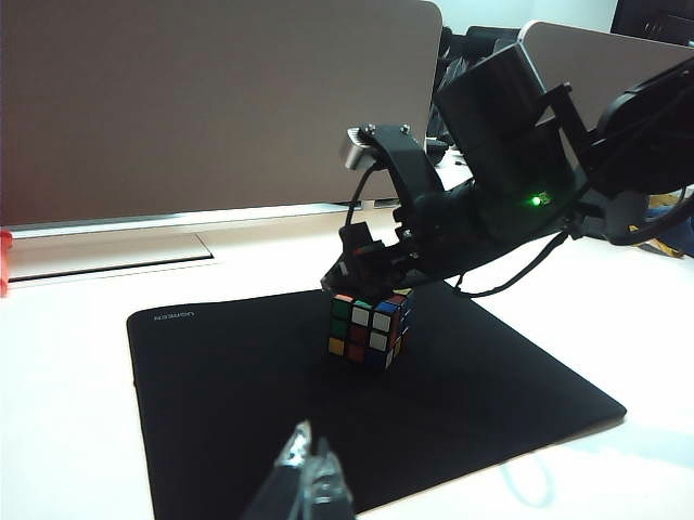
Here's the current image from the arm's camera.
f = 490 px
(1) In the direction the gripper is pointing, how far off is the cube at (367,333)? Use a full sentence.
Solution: The fingertips would draw even with the cube at (367,333) after a forward move of 265mm.
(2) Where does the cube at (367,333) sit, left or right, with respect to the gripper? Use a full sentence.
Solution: From the hand's current position, the cube at (367,333) is to the right.
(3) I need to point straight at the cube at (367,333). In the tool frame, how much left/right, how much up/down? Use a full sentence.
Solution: Aligning the claw with the cube at (367,333) in the gripper frame takes 16mm to the right and 172mm down.
